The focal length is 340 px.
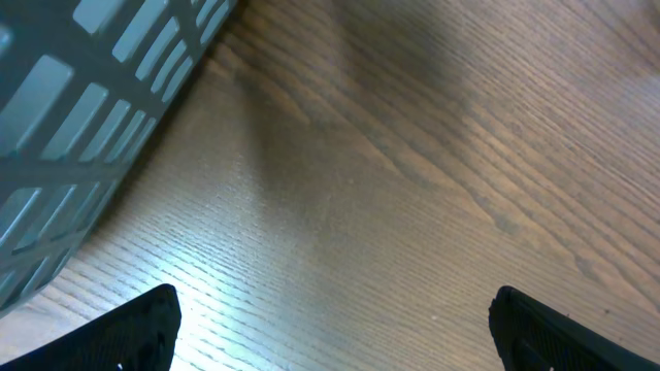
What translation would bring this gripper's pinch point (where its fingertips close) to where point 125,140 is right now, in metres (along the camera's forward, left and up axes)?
(0.070, 0.102, 0.056)

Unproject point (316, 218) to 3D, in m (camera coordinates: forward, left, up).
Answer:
(0.234, 0.011, -0.023)

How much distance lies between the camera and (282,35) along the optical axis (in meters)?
0.232

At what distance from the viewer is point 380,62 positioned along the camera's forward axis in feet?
0.803

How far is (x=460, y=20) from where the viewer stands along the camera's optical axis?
0.845ft

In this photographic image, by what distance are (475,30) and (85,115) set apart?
0.867ft

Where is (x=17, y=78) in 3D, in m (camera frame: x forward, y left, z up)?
(0.075, 0.071, 0.024)

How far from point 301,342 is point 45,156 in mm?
187

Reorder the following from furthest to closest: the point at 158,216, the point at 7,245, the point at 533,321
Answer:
the point at 158,216, the point at 7,245, the point at 533,321

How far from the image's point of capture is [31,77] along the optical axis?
0.259ft

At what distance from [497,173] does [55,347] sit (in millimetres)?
272

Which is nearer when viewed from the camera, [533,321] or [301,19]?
[533,321]

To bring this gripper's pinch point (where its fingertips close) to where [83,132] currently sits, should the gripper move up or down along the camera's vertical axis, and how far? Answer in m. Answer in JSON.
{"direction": "up", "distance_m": 0.053}

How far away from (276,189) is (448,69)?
0.518 ft

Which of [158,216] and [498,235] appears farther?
[498,235]

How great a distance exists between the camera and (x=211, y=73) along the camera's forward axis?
0.730 feet

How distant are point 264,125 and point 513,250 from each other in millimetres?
213

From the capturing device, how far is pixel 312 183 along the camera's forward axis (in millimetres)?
234

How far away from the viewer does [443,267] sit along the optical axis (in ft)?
0.825

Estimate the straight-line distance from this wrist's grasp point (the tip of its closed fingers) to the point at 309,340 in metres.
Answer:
0.156

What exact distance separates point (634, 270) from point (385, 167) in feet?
0.788

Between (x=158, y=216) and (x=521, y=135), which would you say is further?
(x=521, y=135)

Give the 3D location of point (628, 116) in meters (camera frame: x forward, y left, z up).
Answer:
(0.286, -0.255, 0.060)

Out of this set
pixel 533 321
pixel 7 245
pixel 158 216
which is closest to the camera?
pixel 533 321

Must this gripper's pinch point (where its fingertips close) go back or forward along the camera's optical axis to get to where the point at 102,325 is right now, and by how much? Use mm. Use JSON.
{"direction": "back", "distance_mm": 26}

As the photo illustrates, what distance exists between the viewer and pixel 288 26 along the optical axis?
23.3 cm

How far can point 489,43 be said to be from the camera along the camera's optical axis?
262 millimetres
